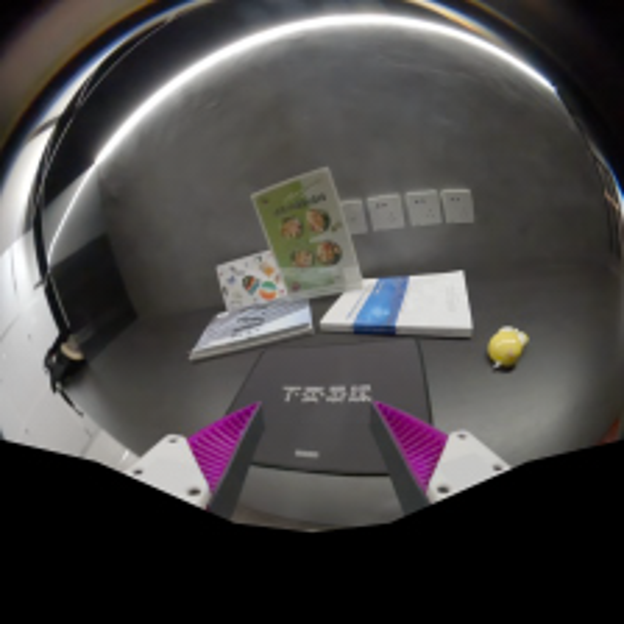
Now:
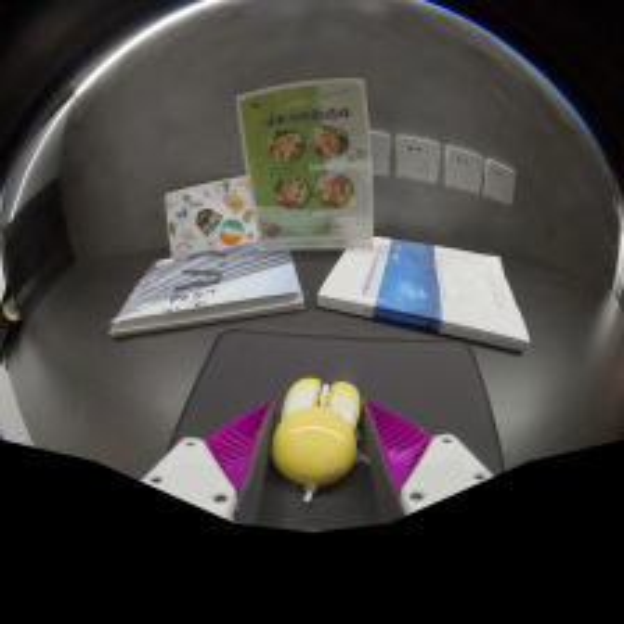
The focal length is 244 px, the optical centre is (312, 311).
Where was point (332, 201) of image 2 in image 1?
[329, 261]
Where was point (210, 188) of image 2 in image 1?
[248, 260]
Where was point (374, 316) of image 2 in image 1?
[354, 330]
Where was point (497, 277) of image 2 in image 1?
[457, 287]
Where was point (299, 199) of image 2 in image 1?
[307, 262]
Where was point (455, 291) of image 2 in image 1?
[414, 305]
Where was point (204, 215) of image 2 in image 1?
[247, 280]
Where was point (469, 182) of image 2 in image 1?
[430, 216]
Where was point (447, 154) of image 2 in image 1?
[407, 200]
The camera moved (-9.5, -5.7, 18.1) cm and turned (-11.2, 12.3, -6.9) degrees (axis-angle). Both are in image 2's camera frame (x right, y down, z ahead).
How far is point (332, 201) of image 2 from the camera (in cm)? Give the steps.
Same point in image 1: (329, 261)
Lens distortion: too large to triangulate
Depth ≈ 37.9 cm
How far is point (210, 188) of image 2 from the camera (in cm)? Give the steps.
Same point in image 1: (248, 260)
Lens distortion: too large to triangulate
Depth ≈ 42.5 cm
